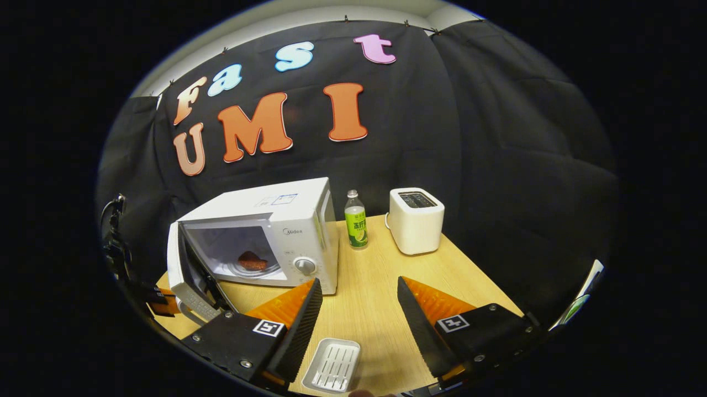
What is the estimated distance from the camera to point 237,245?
53.9 centimetres

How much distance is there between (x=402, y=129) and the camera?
643 mm

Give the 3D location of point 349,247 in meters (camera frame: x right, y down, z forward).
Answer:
(-0.016, 0.173, 0.583)

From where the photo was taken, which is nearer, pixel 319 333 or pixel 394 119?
pixel 319 333

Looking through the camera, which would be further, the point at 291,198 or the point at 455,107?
the point at 455,107

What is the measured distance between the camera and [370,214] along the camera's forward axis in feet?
2.575

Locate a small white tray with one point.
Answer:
(331, 365)

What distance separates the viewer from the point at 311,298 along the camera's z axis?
109 millimetres

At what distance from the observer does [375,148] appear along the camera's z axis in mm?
671

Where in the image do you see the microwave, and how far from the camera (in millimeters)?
(276,232), 295 millimeters

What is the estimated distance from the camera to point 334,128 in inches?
24.76

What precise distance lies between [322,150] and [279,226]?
466 millimetres

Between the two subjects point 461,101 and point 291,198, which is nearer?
point 291,198

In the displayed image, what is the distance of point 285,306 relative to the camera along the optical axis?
0.093 meters

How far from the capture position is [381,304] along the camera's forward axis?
33.6cm

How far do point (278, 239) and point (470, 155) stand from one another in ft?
2.701

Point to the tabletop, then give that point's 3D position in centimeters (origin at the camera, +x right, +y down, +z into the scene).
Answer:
[375,286], at (5.5, 24.2, 39.4)

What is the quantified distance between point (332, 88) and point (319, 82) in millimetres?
67

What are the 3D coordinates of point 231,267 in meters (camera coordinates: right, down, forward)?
(-0.388, 0.233, 0.419)

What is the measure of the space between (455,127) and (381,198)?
52.7 centimetres
